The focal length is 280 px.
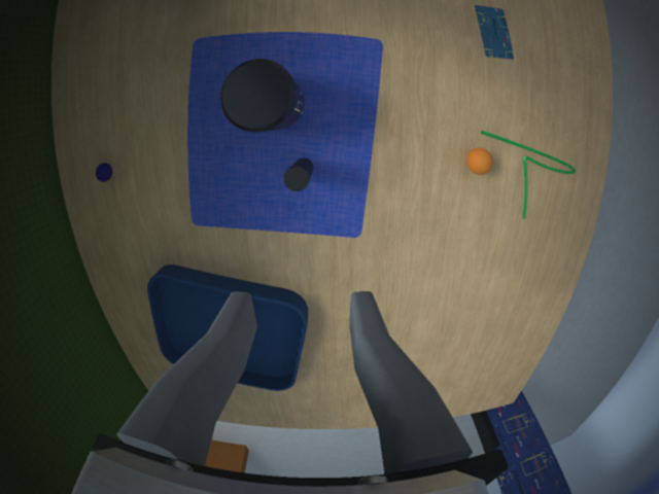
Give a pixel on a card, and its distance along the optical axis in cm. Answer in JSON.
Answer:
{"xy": [494, 32], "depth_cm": 26.8}

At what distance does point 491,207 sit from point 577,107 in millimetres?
264

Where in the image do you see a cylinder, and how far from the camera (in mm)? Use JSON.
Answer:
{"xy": [299, 174], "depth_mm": 285}

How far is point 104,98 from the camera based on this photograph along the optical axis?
30.2 centimetres

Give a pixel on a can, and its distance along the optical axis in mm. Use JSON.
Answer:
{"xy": [262, 97], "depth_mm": 227}

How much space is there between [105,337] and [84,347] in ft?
0.25

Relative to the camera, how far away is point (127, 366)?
55.2 cm

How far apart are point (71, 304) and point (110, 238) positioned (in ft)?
0.62

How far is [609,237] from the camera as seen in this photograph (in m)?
1.26

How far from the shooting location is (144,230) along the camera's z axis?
0.40 m

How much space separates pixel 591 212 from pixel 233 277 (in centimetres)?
70.0

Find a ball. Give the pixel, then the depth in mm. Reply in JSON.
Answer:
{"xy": [480, 161], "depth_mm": 321}

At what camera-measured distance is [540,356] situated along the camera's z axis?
21.49 inches

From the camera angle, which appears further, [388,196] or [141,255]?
[141,255]

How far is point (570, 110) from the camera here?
12.04 inches

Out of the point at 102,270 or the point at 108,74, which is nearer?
the point at 108,74

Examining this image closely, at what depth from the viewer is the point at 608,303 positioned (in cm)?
152.1

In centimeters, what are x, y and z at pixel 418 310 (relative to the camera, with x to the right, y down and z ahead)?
(15.7, 11.2, 46.5)

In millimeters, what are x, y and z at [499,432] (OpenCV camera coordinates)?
(1070, 1167, 1239)

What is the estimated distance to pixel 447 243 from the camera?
411mm

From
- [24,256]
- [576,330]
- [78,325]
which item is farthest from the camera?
[576,330]

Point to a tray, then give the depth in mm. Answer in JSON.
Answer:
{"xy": [201, 306], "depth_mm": 460}
